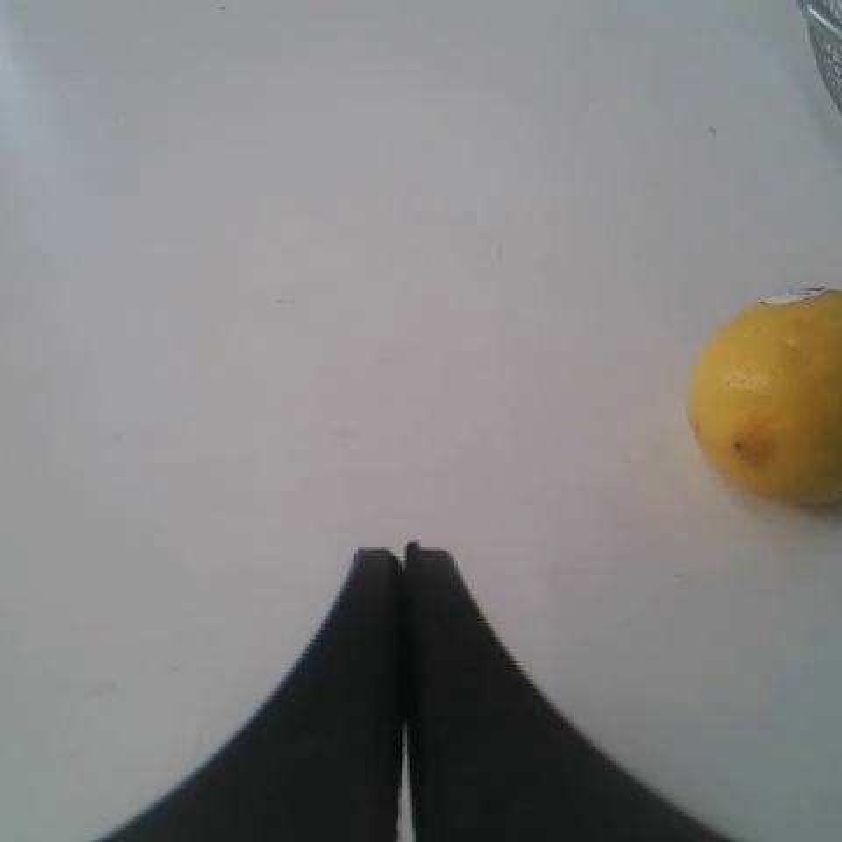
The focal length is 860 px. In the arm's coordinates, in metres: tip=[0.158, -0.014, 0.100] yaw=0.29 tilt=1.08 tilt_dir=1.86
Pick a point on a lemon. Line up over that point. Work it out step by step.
Lemon: at (804, 393)
Where the gripper would land: (401, 829)
Offset right in the picture ~ 0.100 m
Offset up in the picture ~ 0.085 m
Picture right, in the arm's axes = (cos(yaw), sin(yaw)) = (cos(0.29), sin(0.29)) = (0.958, 0.286)
Picture up, in the arm's axes = (-sin(yaw), cos(yaw)) = (-0.286, 0.958)
Move = offset right * picture right + offset up * picture up = 0.100 * (0.958, 0.286) + 0.085 * (-0.286, 0.958) = (0.071, 0.110) m
Target = tip + move = (0.158, -0.014) + (0.071, 0.110) = (0.229, 0.096) m
Distance to move = sqrt(0.071**2 + 0.110**2) = 0.131 m
Already lined up (within 0.02 m)? 0.131 >= 0.02, so no
